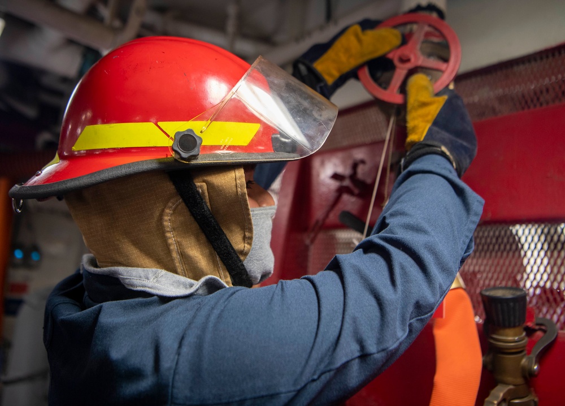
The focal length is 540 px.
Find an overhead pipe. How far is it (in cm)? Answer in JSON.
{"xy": [202, 34], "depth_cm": 144.0}
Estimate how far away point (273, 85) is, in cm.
72.0
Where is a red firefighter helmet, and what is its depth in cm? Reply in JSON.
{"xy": [179, 116], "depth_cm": 66.8}
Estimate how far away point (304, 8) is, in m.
1.297
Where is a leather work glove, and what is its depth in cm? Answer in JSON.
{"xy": [344, 55], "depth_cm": 87.3}
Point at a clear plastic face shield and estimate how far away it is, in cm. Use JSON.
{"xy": [256, 121], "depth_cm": 68.9}
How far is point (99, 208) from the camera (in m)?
0.670
